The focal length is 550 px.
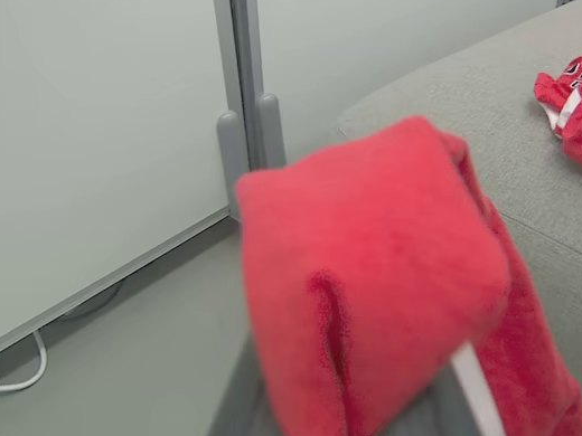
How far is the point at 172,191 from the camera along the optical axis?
822 millimetres

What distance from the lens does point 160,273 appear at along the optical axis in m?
0.914

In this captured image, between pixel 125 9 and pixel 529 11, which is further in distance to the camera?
pixel 529 11

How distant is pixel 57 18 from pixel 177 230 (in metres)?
0.357

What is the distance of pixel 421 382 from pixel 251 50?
31.03 inches

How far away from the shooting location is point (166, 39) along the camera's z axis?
2.314ft

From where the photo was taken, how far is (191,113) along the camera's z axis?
78.3cm

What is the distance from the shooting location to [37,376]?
2.552ft

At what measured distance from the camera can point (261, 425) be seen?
67 mm

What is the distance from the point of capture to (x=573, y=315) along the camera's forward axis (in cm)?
39.2

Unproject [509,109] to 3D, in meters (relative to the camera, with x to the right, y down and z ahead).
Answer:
(0.218, -0.108, 0.516)

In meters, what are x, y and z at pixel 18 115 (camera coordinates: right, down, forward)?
(-0.298, -0.114, 0.626)

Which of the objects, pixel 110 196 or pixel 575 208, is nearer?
pixel 575 208

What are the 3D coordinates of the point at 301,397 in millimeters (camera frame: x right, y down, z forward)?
(2, 21, 67)

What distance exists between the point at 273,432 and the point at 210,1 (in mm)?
735

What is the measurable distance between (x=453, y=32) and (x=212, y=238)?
2.200ft

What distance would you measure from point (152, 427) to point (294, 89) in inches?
21.13

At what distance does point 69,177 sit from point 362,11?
1.791 ft

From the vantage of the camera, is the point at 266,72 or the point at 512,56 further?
the point at 266,72

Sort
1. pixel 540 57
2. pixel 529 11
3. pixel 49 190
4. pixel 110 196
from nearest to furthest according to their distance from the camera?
pixel 540 57 < pixel 49 190 < pixel 110 196 < pixel 529 11

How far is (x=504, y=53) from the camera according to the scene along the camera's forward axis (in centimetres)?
63.8

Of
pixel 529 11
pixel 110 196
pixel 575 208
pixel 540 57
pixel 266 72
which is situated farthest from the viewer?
pixel 529 11

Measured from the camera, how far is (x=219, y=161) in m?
0.857
